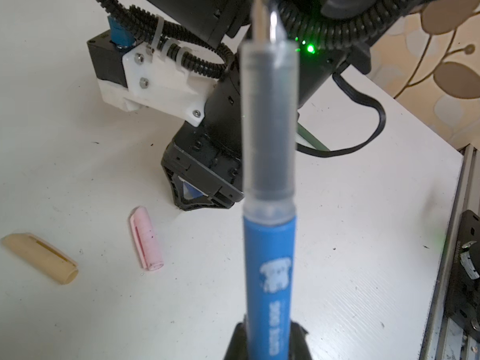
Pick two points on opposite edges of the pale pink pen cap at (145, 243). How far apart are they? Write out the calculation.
Actual span ~ 5.9 cm
Opposite edges: (135, 208), (154, 270)
Span in the image = sqrt((154 - 135)**2 + (270 - 208)**2) = 65 px
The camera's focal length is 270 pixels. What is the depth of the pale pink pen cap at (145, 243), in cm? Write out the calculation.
Depth = focal length * actual span / span in the image = 270 * 5.9 / 65 = 24.5 cm
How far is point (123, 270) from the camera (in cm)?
23.6
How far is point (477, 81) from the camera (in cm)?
52.9
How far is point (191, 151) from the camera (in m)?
0.189
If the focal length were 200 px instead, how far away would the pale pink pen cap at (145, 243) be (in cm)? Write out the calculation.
Depth = focal length * actual span / span in the image = 200 * 5.9 / 65 = 18.2 cm
